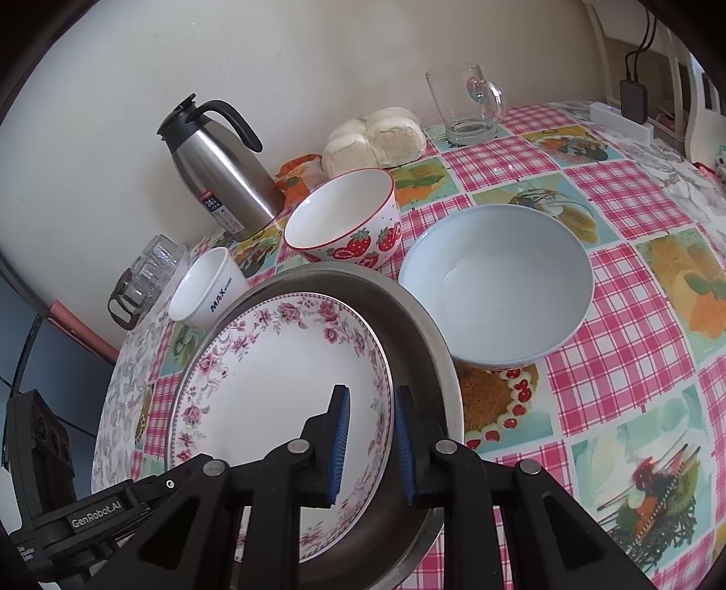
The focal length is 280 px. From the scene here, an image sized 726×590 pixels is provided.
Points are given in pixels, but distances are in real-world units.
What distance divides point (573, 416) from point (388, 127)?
368 millimetres

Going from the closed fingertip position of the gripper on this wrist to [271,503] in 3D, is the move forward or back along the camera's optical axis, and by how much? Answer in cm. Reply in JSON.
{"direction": "back", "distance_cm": 7.7}

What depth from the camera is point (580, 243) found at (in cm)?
12.1

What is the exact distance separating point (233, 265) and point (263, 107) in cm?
34.9

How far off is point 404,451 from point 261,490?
4.6 centimetres

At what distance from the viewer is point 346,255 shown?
221 mm

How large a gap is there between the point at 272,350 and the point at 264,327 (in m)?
0.018

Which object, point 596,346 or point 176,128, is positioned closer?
point 596,346

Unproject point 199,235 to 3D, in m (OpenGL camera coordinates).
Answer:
(-0.445, 0.222, -0.614)

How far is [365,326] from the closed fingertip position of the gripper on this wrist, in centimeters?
3.6

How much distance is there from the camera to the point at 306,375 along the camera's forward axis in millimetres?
180

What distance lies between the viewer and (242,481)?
0.214 ft

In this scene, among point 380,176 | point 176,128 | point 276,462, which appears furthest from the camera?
point 176,128

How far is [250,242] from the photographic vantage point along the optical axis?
426 mm

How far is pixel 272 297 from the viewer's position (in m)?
0.194

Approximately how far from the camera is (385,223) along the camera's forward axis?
21.4 centimetres

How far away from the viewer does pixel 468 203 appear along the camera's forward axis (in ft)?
0.841

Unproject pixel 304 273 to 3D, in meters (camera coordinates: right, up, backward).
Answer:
(-0.044, 0.032, -0.188)

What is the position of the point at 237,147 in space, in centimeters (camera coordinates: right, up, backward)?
(-21.3, 27.9, -35.2)

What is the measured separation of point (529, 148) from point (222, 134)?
1.484ft

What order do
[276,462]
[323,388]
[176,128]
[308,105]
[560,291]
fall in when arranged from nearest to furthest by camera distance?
[276,462]
[560,291]
[323,388]
[176,128]
[308,105]

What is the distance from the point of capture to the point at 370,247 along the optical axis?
22.3 cm

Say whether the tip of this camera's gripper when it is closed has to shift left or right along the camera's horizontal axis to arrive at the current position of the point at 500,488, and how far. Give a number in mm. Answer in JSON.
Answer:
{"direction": "right", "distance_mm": 37}

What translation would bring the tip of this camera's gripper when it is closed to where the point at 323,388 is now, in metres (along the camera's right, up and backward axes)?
(-0.029, -0.007, -0.042)

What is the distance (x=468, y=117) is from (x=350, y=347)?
14.30 inches

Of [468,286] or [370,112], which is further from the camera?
[370,112]

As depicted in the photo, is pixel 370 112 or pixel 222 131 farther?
pixel 370 112
